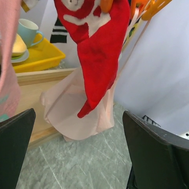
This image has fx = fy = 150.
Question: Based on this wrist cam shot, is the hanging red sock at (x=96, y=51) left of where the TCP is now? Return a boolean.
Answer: false

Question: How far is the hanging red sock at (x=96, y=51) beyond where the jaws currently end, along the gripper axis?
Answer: approximately 0.067m

